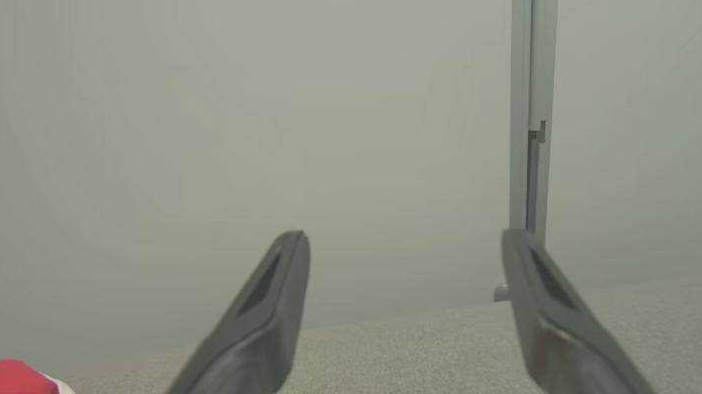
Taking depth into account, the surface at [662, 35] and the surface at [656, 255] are 14 inches apart.
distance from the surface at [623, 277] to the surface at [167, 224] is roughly 28 inches
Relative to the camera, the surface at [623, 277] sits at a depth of 31 inches.
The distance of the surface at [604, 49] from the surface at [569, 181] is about 8 inches.
